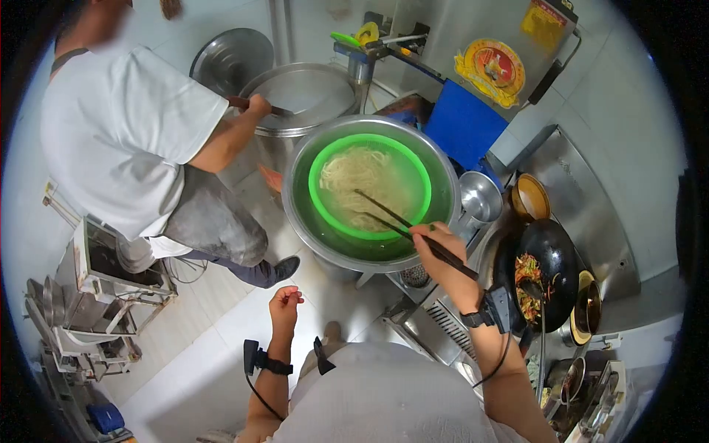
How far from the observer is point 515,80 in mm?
317

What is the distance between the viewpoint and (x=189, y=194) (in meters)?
0.393

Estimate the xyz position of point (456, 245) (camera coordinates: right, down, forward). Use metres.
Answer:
(0.153, 0.025, 0.292)

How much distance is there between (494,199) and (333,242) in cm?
50.4

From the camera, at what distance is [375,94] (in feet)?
3.637

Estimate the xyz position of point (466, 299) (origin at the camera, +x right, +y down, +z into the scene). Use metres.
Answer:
(0.172, 0.105, 0.282)

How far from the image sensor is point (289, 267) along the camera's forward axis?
1301 millimetres

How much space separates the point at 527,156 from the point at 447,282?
777 millimetres

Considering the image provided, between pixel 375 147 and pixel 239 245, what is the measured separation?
1.654 ft

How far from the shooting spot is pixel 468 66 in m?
0.380

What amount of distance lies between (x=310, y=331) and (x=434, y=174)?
3.359 feet

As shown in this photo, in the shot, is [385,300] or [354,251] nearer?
[354,251]

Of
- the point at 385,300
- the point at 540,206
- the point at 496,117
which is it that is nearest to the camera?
the point at 496,117

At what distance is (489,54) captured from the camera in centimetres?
31.7

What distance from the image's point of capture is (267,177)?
0.877 meters

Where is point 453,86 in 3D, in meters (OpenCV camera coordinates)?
(0.277, -0.366, 0.461)

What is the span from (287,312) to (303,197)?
274mm

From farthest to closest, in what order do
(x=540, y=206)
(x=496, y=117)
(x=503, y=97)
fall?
(x=540, y=206)
(x=496, y=117)
(x=503, y=97)

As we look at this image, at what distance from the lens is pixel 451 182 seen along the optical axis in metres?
0.522

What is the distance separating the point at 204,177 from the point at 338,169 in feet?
1.111

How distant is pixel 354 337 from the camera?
1.190m

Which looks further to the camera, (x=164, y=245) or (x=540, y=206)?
(x=540, y=206)
